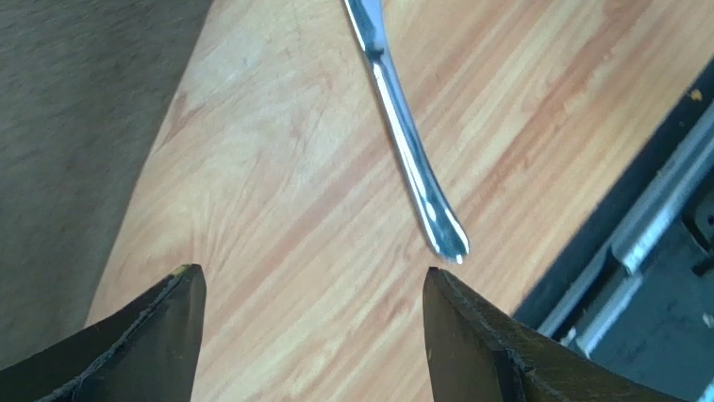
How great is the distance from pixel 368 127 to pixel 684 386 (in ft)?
0.896

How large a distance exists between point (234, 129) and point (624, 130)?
229 millimetres

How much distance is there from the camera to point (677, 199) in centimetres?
38.7

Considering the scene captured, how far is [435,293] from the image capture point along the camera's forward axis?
0.448 ft

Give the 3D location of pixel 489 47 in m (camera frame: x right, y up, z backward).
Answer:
(0.067, 0.079, -0.320)

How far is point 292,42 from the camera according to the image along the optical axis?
27.7 cm

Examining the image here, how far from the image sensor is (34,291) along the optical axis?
0.241 meters

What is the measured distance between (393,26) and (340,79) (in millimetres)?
38

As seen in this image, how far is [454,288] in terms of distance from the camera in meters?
0.126

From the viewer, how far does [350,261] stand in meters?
0.302

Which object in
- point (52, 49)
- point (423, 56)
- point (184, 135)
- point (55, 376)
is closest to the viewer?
point (55, 376)

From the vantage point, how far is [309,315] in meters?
0.296

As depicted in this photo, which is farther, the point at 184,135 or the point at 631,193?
the point at 631,193

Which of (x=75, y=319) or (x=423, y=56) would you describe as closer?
(x=75, y=319)

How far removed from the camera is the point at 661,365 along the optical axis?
15.39 inches

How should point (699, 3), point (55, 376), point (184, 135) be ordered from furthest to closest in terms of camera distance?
1. point (699, 3)
2. point (184, 135)
3. point (55, 376)

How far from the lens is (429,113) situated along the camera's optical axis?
0.310 m

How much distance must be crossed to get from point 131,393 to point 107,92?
0.184m

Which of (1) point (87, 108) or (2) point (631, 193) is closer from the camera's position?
(1) point (87, 108)

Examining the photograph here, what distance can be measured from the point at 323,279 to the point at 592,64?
7.59 inches

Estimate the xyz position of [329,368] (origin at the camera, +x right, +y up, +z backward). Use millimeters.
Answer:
(-14, -83, -304)

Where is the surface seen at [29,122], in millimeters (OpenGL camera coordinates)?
(-130, 31, -234)

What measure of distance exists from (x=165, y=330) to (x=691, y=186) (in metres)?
0.371
